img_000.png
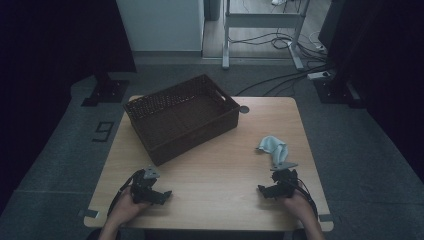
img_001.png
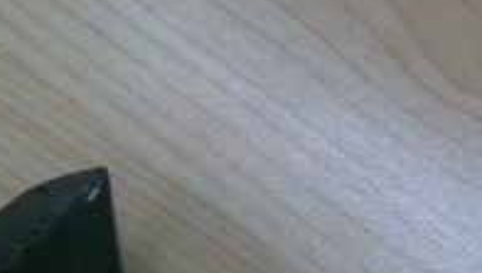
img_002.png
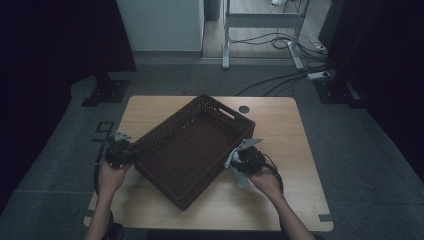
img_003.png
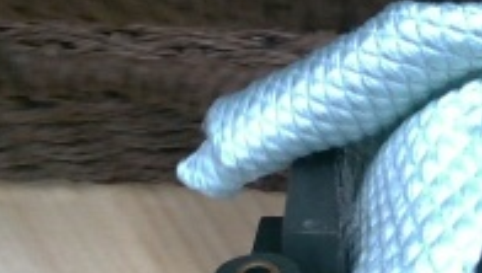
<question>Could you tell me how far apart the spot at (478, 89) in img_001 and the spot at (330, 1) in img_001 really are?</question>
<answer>37 mm</answer>
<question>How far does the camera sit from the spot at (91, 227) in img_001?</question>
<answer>81 mm</answer>
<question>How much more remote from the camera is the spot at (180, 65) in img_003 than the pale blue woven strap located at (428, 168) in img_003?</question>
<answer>52 mm</answer>
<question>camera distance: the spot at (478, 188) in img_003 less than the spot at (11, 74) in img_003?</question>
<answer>yes</answer>
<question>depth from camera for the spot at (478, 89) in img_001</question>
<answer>102 mm</answer>
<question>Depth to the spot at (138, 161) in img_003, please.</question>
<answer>168 mm</answer>
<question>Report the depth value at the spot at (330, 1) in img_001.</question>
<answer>115 mm</answer>
